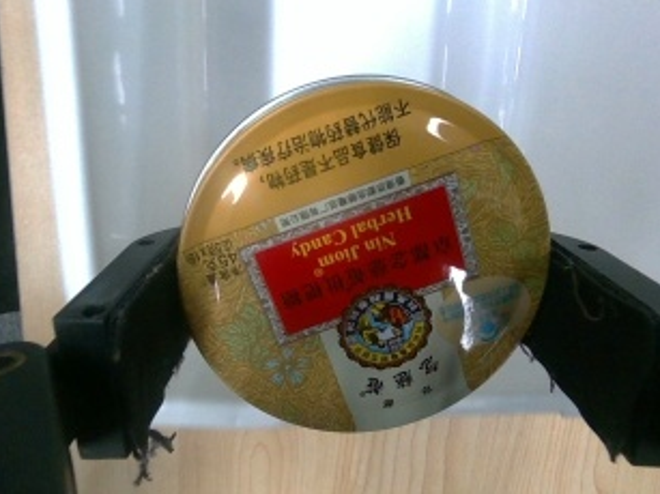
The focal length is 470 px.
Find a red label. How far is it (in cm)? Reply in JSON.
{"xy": [392, 245], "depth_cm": 7.9}
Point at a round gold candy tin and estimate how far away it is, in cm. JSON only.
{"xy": [364, 245], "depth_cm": 7.9}
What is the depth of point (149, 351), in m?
0.076
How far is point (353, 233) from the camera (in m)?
0.078
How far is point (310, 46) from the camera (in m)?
0.218
